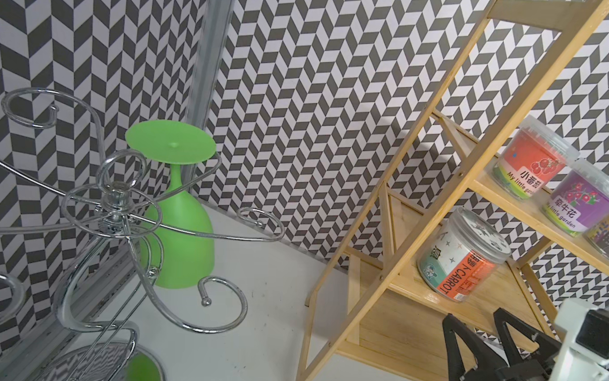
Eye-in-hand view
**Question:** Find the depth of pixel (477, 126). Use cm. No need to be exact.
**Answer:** 59

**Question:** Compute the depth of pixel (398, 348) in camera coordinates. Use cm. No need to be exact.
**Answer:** 43

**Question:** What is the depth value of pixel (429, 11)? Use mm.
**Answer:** 533

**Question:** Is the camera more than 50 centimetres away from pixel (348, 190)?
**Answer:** Yes.

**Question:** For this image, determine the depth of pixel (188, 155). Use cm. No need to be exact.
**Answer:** 33

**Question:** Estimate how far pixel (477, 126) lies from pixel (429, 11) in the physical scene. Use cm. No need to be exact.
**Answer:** 22

